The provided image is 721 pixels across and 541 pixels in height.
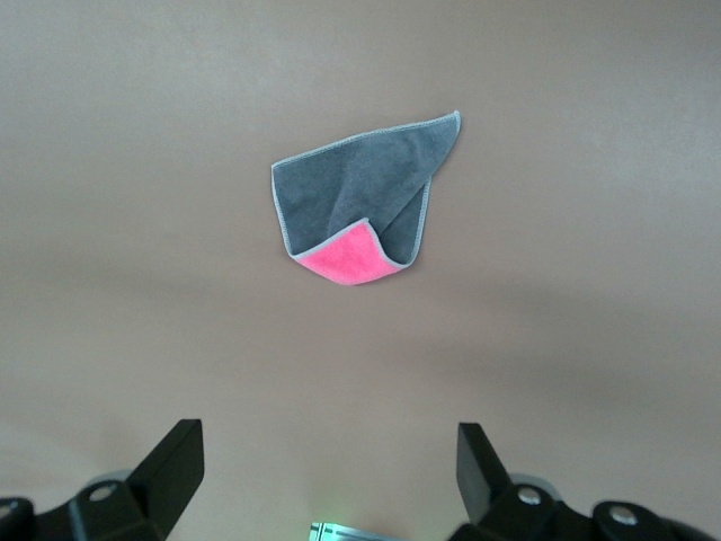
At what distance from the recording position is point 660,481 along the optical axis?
594 millimetres

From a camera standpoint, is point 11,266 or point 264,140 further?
point 11,266

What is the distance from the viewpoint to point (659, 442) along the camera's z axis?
1.903 feet

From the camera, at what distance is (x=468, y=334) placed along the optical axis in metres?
0.562

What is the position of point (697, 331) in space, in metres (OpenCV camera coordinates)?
(0.417, 0.074, 0.539)

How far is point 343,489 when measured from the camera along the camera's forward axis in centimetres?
63.6

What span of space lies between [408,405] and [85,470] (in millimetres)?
506

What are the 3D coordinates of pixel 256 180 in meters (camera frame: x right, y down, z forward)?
(-0.131, -0.112, 0.532)

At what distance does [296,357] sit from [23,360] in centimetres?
39.9

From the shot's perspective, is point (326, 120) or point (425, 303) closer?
point (326, 120)

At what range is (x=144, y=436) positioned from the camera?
2.088ft

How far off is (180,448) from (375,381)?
472 millimetres

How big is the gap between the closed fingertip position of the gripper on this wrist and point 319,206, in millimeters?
397

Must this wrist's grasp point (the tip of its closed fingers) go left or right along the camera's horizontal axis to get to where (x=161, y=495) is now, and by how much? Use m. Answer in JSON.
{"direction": "left", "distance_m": 0.045}

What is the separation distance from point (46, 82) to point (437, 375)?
605mm

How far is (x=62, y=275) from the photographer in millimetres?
581

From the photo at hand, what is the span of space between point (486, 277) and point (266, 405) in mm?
346

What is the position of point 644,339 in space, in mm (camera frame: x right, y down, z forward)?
(356, 85, 546)

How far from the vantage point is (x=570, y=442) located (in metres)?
0.590

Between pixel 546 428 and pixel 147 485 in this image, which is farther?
pixel 546 428

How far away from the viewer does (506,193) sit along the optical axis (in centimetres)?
51.4

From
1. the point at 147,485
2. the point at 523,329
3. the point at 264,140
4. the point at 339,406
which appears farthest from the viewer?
the point at 339,406

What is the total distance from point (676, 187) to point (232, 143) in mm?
522

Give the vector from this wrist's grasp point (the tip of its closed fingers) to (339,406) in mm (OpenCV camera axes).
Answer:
(-22, 125, 437)

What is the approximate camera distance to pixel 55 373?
2.034 ft

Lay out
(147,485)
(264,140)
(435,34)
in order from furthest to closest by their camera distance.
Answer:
(264,140), (435,34), (147,485)

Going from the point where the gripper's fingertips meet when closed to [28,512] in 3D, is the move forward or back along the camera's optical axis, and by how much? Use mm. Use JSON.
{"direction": "back", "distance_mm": 58}
